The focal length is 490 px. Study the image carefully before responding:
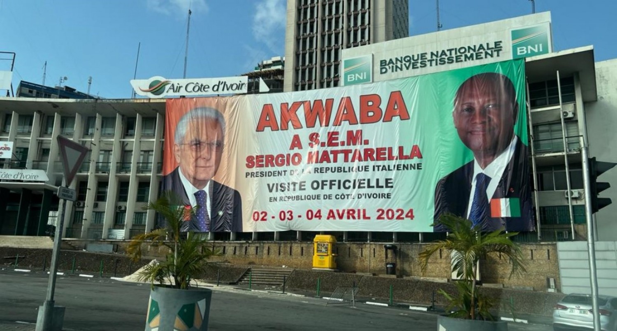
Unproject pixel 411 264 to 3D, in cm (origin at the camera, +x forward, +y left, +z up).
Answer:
(3203, -681, -654)

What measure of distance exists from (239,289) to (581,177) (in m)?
22.9

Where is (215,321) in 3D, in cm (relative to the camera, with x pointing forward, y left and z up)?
(1304, 248, -417)

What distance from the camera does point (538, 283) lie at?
28297 millimetres

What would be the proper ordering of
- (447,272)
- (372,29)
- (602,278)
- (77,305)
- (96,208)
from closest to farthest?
(77,305) < (602,278) < (447,272) < (96,208) < (372,29)

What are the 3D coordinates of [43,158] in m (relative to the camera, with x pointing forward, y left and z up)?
(47.53, 25.84, 0.66)

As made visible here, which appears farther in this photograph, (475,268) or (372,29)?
(372,29)

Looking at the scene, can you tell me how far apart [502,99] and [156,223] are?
30.7 m

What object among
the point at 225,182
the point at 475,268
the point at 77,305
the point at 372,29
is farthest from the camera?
the point at 372,29

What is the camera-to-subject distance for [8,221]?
46.8m

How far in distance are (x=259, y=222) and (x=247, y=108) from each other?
9.48 metres

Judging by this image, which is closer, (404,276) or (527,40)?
(404,276)

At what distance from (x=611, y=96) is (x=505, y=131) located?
1073cm

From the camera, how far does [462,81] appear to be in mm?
33125

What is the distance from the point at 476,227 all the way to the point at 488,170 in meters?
24.4

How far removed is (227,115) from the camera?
4019cm

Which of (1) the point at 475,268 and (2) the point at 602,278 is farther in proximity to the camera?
(2) the point at 602,278

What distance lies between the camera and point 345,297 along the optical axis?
24391mm

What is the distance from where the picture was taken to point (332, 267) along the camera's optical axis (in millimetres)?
31812

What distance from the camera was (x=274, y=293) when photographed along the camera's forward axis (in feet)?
81.3

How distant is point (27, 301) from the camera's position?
583 inches

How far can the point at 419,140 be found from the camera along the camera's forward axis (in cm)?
3347

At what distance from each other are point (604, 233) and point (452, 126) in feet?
40.0
